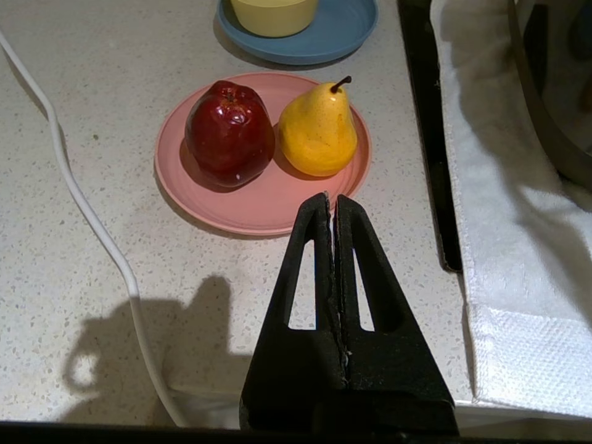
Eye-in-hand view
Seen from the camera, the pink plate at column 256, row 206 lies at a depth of 0.359 m.
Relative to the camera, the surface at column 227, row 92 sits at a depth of 0.319 m.
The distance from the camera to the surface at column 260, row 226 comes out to 0.345 m.
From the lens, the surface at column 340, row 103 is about 0.323 m away.
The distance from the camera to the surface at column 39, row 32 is 0.494 m.
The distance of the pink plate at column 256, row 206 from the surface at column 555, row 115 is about 0.267 m.
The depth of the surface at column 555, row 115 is 0.343 m.
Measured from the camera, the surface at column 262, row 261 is 0.335 m away.
